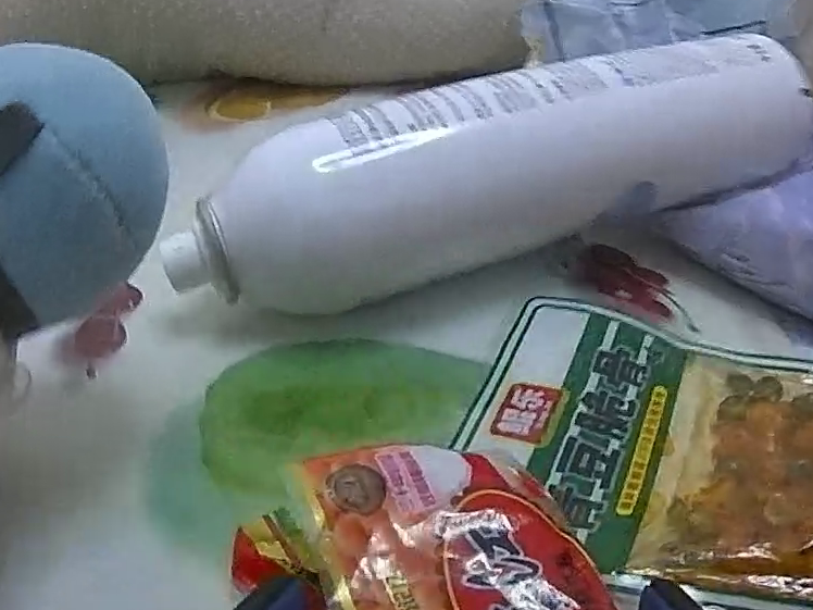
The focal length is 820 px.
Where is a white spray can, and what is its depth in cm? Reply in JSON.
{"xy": [346, 211], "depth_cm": 21.5}
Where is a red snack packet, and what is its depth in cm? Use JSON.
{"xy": [461, 588], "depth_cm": 14.2}
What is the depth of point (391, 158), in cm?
21.9
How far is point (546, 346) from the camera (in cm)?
24.7
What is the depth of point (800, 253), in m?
0.258
